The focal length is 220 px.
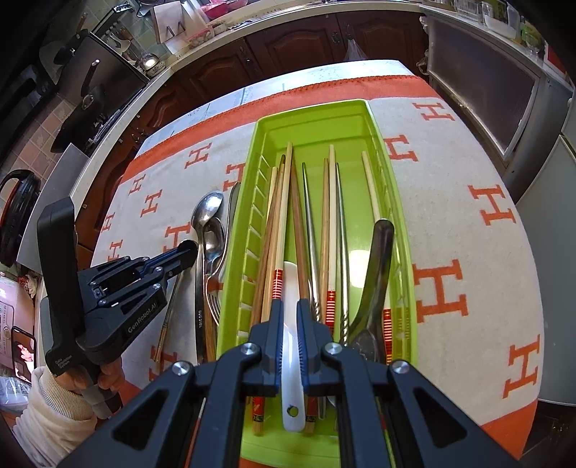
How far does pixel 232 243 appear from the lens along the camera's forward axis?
151 mm

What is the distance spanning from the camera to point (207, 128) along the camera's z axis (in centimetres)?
33.4

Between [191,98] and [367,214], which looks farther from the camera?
[191,98]

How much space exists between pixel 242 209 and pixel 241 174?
99 mm

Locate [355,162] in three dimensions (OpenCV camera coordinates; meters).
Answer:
(0.065, -0.084, 0.198)

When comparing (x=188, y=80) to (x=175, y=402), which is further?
(x=188, y=80)

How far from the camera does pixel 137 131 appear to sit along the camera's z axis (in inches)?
20.65

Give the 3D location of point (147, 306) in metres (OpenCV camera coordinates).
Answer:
(-0.113, 0.046, 0.144)

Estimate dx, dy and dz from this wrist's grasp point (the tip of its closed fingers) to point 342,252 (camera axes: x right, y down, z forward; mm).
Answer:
(39, -33, 34)

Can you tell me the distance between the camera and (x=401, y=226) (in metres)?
0.116

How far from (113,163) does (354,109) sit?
64.3 cm

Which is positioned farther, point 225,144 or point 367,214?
point 225,144

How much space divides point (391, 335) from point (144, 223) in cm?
34.1

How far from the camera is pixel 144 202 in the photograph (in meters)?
0.309

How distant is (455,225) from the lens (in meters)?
0.146

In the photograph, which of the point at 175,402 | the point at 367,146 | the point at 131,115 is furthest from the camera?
the point at 131,115

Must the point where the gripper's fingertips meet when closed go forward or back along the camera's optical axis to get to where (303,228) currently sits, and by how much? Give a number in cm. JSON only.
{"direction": "forward", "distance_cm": 5.0}

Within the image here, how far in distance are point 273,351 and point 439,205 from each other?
0.176 metres

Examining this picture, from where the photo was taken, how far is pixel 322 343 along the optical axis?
83 mm

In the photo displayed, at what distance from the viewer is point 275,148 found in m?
0.229

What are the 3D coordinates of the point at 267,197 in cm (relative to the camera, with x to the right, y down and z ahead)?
(-2.0, -4.7, 20.1)

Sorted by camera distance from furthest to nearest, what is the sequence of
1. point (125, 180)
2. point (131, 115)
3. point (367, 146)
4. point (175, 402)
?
1. point (131, 115)
2. point (125, 180)
3. point (367, 146)
4. point (175, 402)

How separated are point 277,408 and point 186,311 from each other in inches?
4.94

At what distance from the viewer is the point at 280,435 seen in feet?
0.393

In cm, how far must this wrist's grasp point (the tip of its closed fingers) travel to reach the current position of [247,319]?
4.1

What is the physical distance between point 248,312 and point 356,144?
0.633 feet

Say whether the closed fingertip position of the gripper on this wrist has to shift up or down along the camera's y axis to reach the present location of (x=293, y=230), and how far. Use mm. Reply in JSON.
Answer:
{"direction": "up", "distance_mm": 51}
